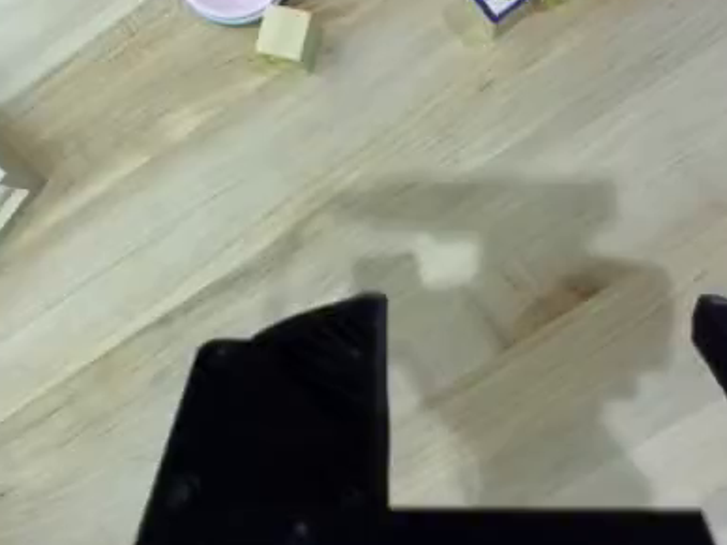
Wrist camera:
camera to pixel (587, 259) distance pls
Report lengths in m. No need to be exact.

0.42 m or so.

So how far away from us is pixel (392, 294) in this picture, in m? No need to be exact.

That's 0.44 m.

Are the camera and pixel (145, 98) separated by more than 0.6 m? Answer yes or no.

no

